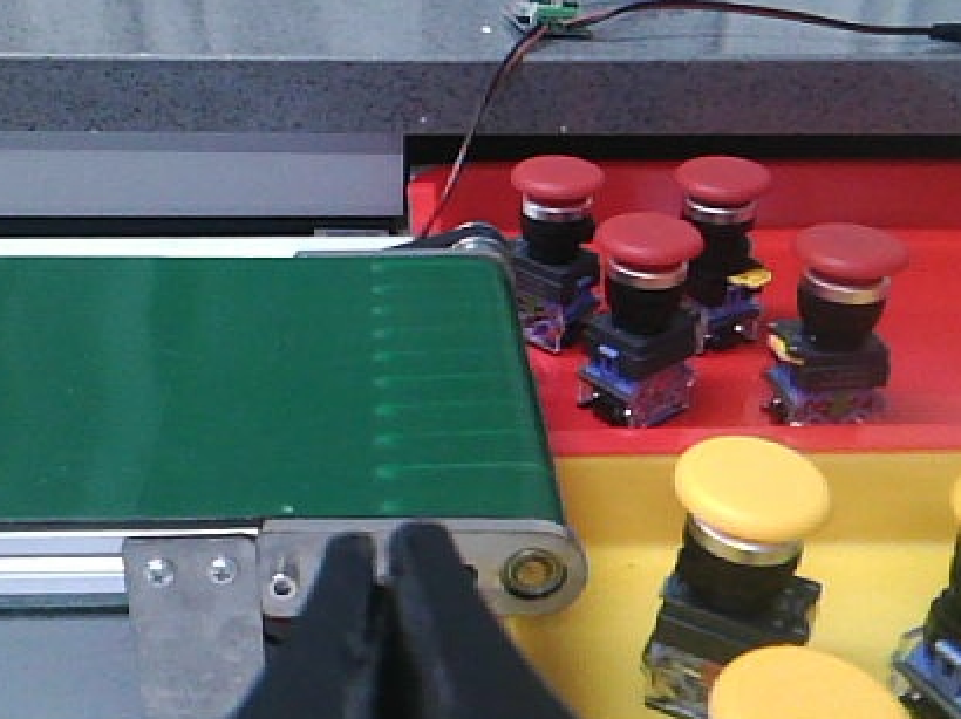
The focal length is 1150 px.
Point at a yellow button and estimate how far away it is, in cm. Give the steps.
Location: (746, 485)
Edges: (676, 489), (826, 489)
Apparent span = 826 - 676 = 150 px
Real span ≈ 3.6 cm
Depth = focal length · real span / apparent span = 1150 · 3.6 / 150 = 27.6 cm
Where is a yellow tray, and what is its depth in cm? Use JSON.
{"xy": [877, 560], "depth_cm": 37.5}
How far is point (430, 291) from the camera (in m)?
0.39
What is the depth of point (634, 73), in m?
0.55
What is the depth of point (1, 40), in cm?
57.0
